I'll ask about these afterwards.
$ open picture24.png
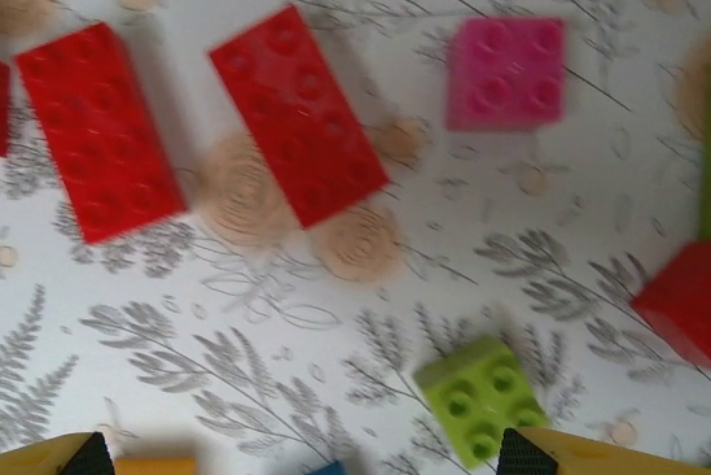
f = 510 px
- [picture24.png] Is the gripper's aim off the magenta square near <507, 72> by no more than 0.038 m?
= no
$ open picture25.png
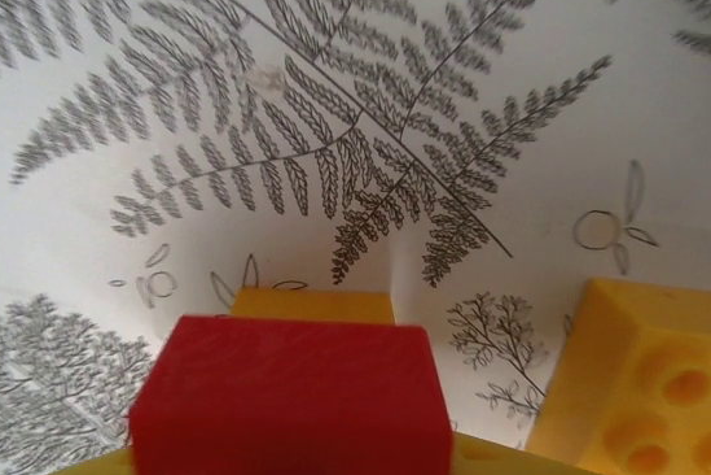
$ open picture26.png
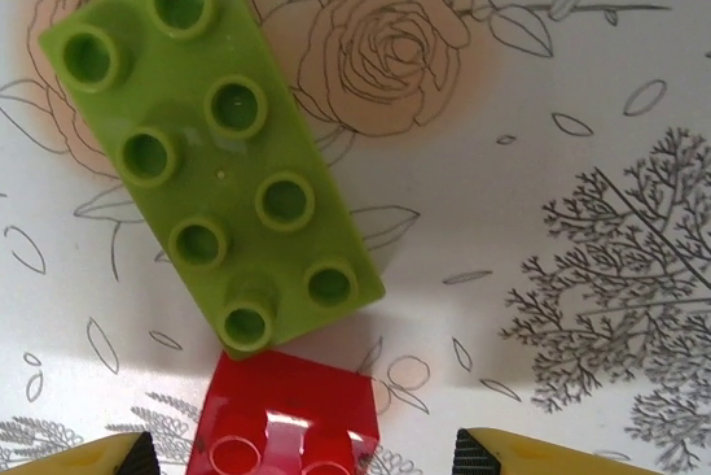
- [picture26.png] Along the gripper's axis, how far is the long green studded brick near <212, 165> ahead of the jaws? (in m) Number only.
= 0.011
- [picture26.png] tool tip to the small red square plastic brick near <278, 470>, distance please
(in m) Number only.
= 0.006
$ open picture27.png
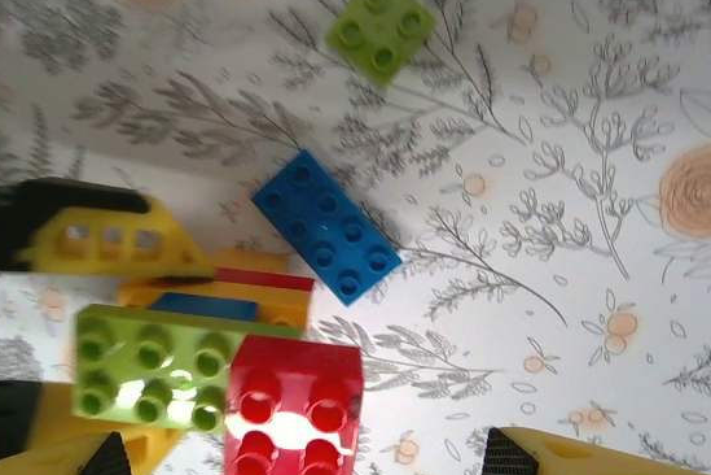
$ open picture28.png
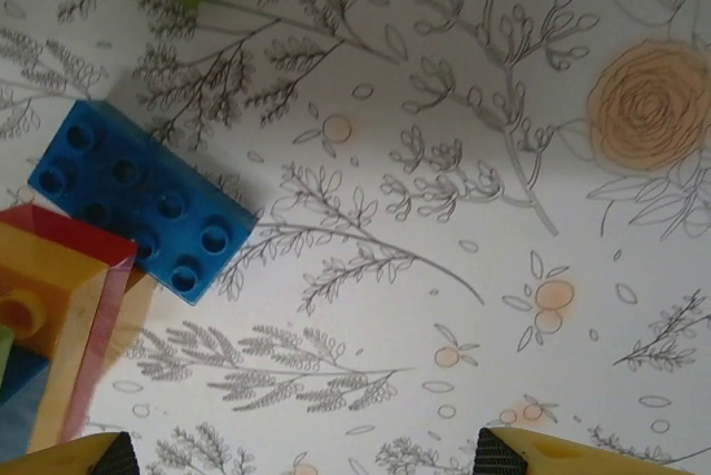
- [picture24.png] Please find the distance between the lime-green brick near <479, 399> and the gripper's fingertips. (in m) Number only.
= 0.090
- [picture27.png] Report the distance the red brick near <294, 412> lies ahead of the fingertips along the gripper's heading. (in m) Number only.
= 0.019
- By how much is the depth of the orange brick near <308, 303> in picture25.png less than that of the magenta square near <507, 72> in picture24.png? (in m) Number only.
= 0.053
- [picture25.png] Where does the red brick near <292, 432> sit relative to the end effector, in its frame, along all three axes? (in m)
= left: 0.002 / up: 0.029 / back: 0.025
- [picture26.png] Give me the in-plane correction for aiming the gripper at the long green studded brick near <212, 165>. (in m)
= left: 0.015 / up: 0.051
